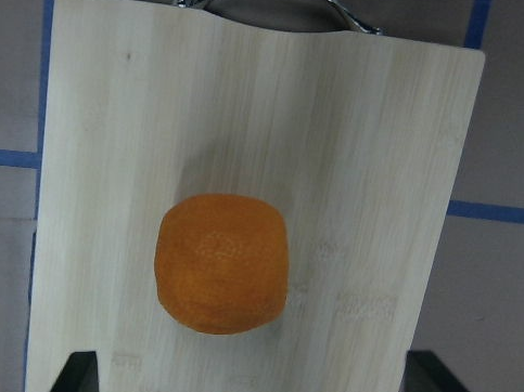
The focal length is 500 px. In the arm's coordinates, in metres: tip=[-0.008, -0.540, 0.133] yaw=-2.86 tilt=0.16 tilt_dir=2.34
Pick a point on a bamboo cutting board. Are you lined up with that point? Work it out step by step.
Bamboo cutting board: at (177, 104)
Going straight down, the gripper lands at: (228, 293)
Error right in the image ≈ -0.018 m
Error up in the image ≈ 0.074 m
Image right, in the arm's axes = (cos(yaw), sin(yaw)) = (cos(-2.86), sin(-2.86)) = (-0.961, -0.278)
Image up, in the arm's axes = (-sin(yaw), cos(yaw)) = (0.278, -0.961)
Move = error right × image right + error up × image up = -0.018 × (-0.961, -0.278) + 0.074 × (0.278, -0.961) = (0.038, -0.066) m
Goal = tip + move = (-0.008, -0.540) + (0.038, -0.066) = (0.030, -0.606) m
Distance to move = √(0.038² + (-0.066)²) = 0.076 m
Lined up (within 0.02 m)? 0.076 ≥ 0.02, so no
